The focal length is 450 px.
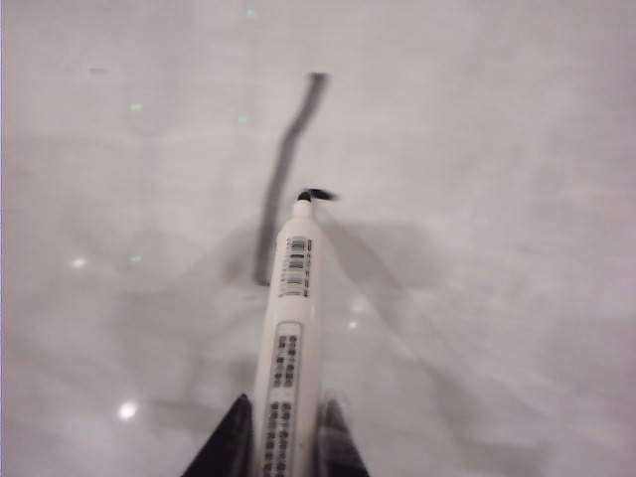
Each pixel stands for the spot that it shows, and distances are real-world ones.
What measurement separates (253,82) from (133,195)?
68mm

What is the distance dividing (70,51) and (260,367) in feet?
0.439

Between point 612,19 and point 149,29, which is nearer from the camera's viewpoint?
point 612,19

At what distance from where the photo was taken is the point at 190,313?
0.648 feet

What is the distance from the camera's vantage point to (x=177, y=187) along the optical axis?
0.568 ft

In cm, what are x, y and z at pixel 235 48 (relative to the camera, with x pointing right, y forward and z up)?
(-2.9, 14.8, 6.2)

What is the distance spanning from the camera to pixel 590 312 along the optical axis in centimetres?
16.0

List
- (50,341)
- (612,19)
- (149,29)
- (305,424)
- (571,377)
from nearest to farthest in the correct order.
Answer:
(305,424) < (612,19) < (149,29) < (571,377) < (50,341)

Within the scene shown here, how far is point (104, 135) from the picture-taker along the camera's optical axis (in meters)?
0.170

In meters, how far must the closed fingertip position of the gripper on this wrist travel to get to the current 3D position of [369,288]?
0.085

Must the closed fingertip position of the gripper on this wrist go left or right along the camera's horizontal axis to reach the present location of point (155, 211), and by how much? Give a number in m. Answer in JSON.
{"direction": "left", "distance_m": 0.058}

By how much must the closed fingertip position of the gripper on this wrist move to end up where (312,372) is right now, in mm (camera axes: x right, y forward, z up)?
(6, 4, 7)

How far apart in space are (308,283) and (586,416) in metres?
0.134

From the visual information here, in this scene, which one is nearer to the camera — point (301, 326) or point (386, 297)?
point (301, 326)

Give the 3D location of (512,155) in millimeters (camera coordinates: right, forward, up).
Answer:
(60, 145, 26)

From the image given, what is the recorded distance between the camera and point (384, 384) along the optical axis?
19.2 centimetres

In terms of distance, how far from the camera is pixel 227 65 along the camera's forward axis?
0.151 metres

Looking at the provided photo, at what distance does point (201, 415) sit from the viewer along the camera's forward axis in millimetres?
223

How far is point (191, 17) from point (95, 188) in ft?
0.256

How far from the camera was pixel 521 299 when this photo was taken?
6.45 inches

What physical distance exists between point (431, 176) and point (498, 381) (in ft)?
0.290

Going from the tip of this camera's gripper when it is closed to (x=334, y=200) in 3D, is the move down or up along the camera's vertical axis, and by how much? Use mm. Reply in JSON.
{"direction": "up", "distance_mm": 50}

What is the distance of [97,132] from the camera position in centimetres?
17.0

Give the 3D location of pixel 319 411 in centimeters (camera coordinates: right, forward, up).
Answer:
(-0.1, 9.4, -3.6)

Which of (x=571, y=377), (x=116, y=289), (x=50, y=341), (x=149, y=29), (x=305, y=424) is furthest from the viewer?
(x=50, y=341)

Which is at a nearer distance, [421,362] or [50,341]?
[421,362]

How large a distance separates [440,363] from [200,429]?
0.126 m
